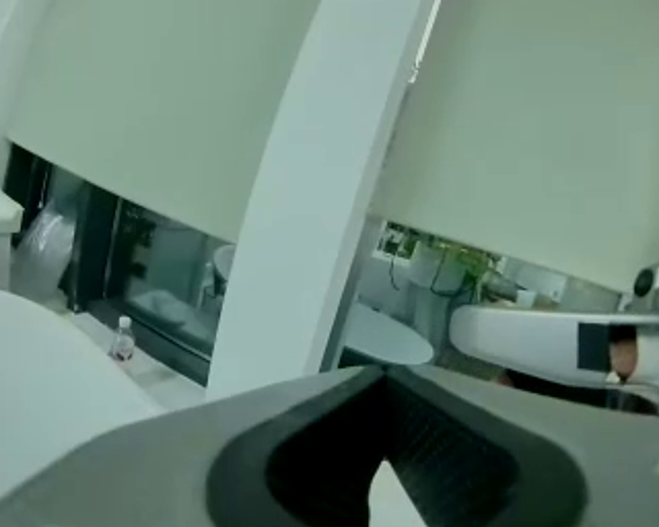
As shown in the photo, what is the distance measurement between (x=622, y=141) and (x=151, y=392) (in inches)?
58.28

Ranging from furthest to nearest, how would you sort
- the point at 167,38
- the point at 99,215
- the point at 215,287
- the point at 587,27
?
1. the point at 215,287
2. the point at 99,215
3. the point at 167,38
4. the point at 587,27

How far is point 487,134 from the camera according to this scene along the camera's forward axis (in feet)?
1.988

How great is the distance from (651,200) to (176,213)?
1.249 metres

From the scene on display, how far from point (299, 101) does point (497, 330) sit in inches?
22.71

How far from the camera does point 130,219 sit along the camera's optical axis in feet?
3.934

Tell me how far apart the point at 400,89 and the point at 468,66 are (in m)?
0.199

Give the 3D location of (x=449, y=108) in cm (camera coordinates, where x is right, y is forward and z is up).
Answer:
(27.1, 62.1, 35.8)

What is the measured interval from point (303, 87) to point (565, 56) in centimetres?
65.3

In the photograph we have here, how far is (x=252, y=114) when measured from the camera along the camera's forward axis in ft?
2.412

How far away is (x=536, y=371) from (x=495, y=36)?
0.817 metres

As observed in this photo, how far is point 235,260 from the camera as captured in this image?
0.642 m

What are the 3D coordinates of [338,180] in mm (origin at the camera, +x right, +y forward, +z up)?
(15, 566, 155)

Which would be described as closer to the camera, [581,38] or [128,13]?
[581,38]

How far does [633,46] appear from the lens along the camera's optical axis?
1.504ft

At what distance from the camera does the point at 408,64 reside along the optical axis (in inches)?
22.60

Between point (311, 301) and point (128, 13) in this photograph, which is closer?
point (311, 301)

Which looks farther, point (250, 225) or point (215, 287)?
point (215, 287)

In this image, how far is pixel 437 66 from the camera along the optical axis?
616mm

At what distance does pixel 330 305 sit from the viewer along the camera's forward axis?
2.216ft

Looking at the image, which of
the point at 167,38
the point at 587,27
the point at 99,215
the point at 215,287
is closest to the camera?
the point at 587,27

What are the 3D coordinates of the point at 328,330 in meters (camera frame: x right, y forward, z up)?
(-0.004, 0.721, -0.154)

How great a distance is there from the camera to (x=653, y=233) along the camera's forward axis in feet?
1.700
